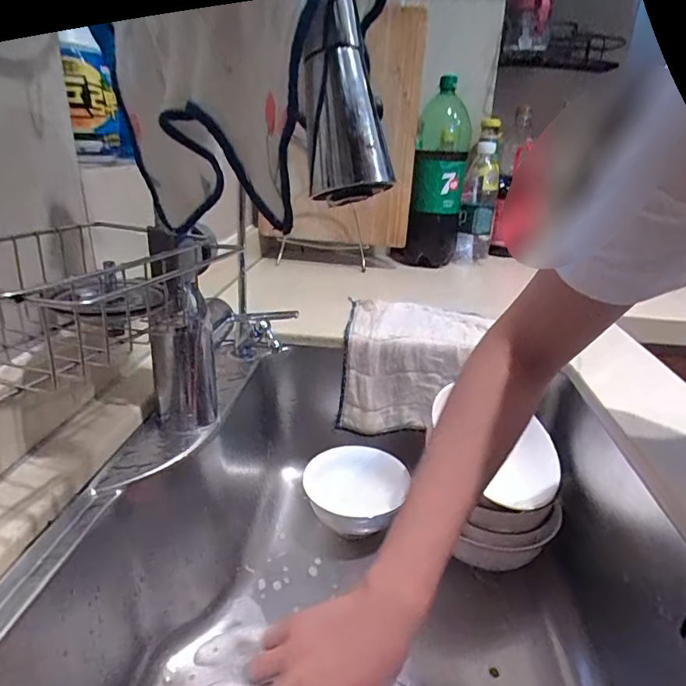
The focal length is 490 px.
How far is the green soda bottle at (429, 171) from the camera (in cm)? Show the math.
Opposite edges: (456, 75), (415, 266)
Actual span ≈ 35.5 cm
Span in pixels = √((456 - 415)² + (266 - 75)²) = 195 px
Distance = focal length × actual span / span in pixels = 490 × 35.5 / 195 = 89.2 cm
